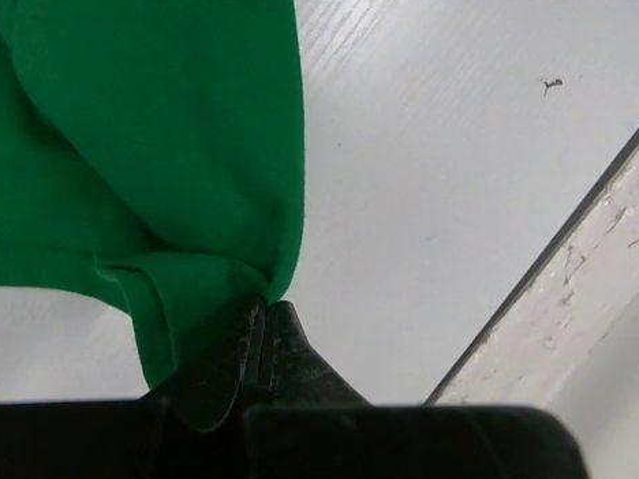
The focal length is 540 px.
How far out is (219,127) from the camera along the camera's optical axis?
0.206 meters

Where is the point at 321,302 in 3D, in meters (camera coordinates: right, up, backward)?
(0.001, -0.033, -0.285)

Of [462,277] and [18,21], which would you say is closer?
[18,21]

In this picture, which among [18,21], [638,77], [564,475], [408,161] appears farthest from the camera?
[638,77]

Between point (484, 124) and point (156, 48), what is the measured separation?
17.3 cm

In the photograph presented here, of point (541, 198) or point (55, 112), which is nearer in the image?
point (55, 112)

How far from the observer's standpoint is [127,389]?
10.22 inches

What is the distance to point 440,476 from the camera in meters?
0.031

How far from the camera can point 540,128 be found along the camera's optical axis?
301 millimetres

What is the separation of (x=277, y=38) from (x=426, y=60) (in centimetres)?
8.4

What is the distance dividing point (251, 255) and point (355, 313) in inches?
4.10

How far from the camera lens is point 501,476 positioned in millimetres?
32

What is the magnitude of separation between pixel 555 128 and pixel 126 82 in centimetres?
23.1

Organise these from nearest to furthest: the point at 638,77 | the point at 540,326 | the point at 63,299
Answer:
the point at 63,299 → the point at 638,77 → the point at 540,326

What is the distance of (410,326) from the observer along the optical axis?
12.33 inches

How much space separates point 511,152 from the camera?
0.299 metres

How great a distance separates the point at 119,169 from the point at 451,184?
173 millimetres

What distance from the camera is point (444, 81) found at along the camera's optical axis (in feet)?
0.886

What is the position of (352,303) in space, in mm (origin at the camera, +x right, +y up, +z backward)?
(18, -35, -293)

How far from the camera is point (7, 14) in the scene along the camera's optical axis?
0.183 metres

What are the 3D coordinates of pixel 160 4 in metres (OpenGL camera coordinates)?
(-0.060, 0.088, -0.197)

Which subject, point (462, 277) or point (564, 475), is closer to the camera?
point (564, 475)

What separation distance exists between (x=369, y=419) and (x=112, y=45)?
19.8cm
